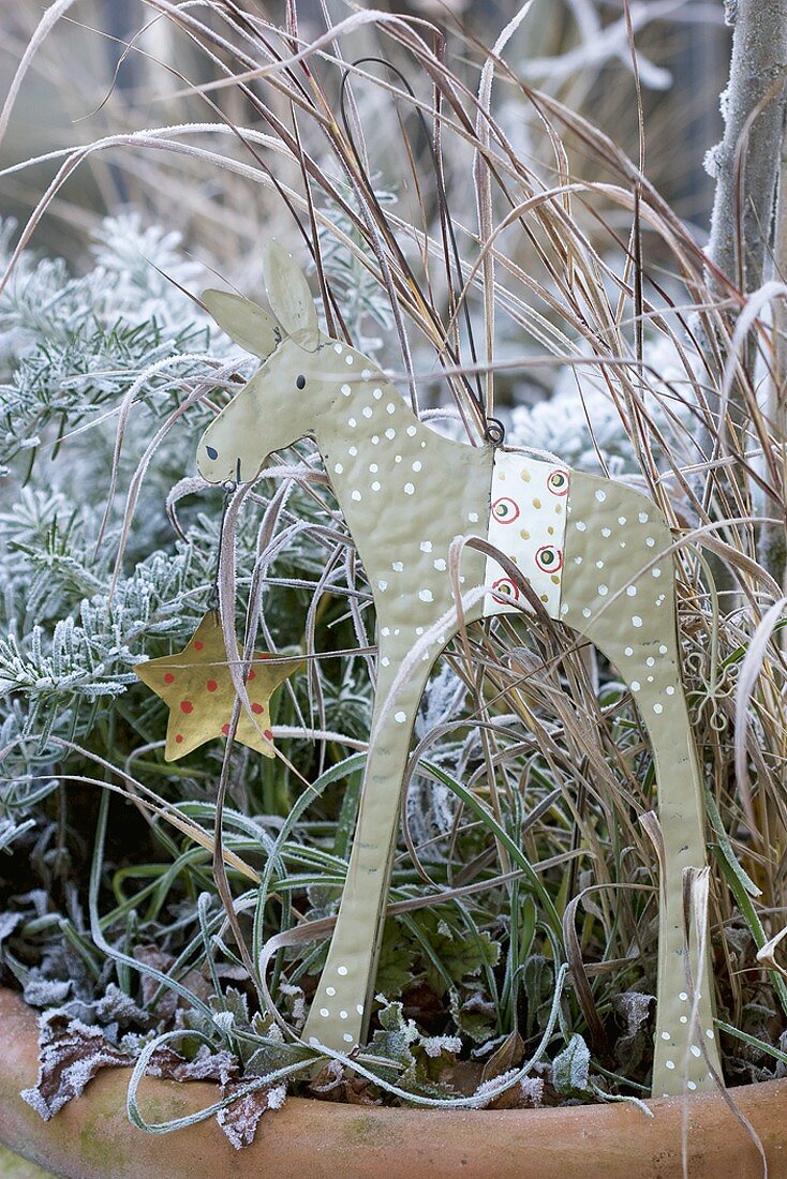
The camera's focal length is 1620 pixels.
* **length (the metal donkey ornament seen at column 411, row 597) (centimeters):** 32.8
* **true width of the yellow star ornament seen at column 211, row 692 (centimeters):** 5.4
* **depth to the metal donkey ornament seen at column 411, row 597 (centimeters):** 56.2
